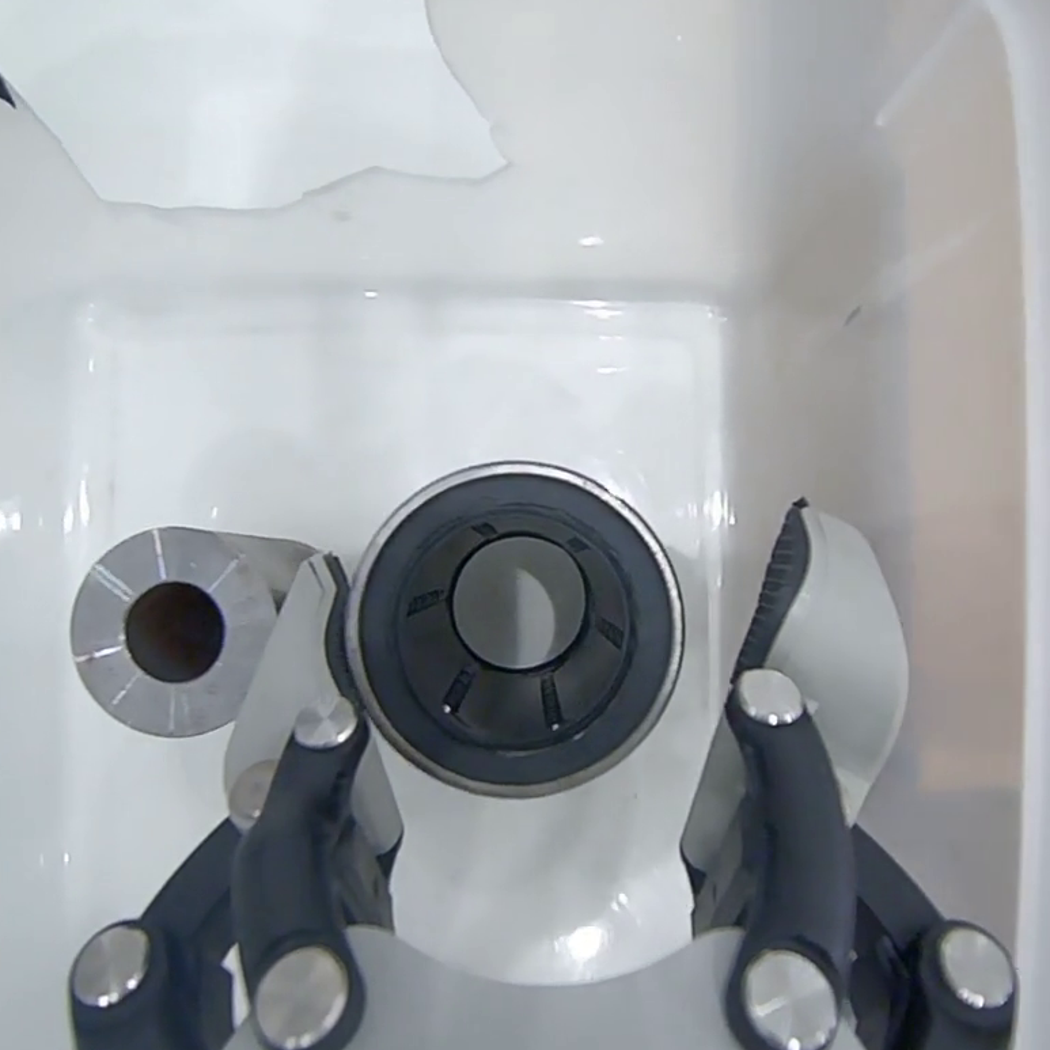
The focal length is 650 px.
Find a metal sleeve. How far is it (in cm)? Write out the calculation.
Location: (167, 636)
Opposite edges: (123, 724), (214, 533)
Size in the image = √((214 - 123)² + (724 - 533)²) = 212 px
Physical size ≈ 3.8 cm
Depth = focal length × physical size / size in the image = 650 × 3.8 / 212 = 11.7 cm
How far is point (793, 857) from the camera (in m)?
0.069
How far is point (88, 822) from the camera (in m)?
0.160
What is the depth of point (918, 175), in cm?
9.5
